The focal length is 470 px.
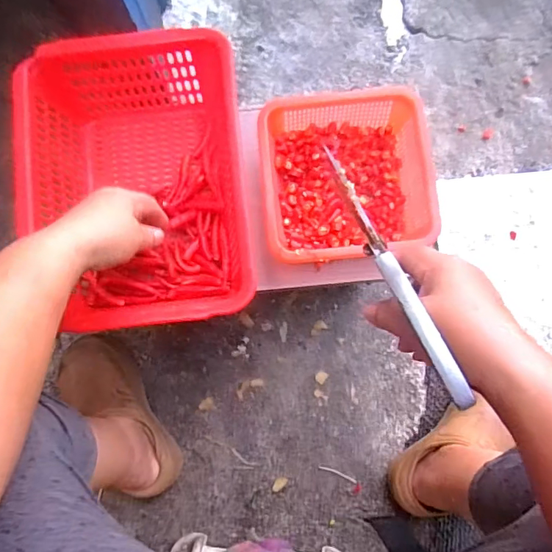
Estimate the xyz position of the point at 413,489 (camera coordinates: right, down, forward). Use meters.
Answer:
(0.189, 0.295, 0.622)

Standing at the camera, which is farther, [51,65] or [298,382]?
[298,382]

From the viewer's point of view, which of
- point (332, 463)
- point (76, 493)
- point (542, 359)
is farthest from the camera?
point (332, 463)

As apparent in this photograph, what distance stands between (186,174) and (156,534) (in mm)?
516

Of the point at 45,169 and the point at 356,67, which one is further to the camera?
the point at 356,67

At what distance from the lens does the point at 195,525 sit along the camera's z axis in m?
0.675

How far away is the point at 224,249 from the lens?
511mm

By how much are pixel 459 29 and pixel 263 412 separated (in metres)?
0.756

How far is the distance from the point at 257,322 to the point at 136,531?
0.359 meters

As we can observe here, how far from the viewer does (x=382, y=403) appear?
2.326 feet

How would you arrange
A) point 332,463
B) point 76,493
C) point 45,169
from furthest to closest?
point 332,463 > point 45,169 > point 76,493

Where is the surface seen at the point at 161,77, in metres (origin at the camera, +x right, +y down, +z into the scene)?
(-0.125, -0.217, 0.528)

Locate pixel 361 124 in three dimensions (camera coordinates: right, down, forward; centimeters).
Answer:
(9.7, -17.1, 53.6)

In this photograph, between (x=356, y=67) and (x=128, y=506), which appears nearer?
(x=128, y=506)

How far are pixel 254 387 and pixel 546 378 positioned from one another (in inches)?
20.53

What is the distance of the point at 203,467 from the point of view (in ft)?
2.270

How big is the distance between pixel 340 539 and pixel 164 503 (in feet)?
0.876

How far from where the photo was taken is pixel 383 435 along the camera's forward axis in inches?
27.48

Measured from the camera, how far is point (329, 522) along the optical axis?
670 mm

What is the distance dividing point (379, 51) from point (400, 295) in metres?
0.691

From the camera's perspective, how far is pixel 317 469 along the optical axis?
0.686 metres

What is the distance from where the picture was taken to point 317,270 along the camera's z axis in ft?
1.741

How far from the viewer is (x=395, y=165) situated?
535mm
